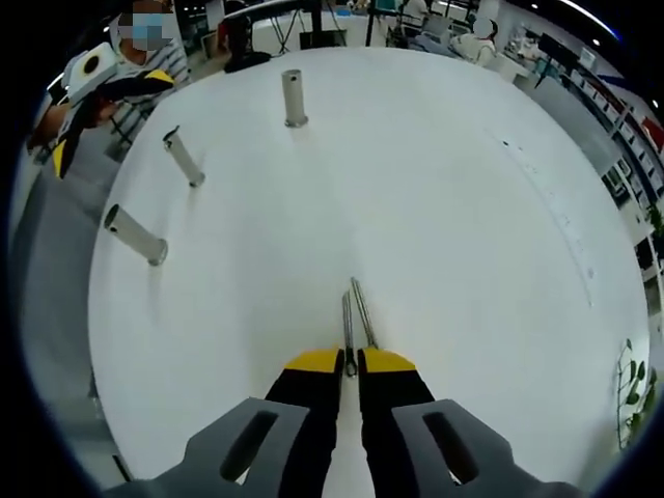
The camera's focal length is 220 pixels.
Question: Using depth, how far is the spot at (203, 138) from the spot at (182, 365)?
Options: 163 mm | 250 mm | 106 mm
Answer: 250 mm

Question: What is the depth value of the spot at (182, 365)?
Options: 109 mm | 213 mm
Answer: 109 mm

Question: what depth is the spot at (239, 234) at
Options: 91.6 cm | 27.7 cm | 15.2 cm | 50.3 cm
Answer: 15.2 cm

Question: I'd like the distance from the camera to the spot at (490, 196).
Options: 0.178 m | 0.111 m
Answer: 0.178 m

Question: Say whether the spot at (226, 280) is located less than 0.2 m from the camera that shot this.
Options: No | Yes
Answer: Yes

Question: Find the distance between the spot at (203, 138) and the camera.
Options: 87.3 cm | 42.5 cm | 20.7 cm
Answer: 20.7 cm

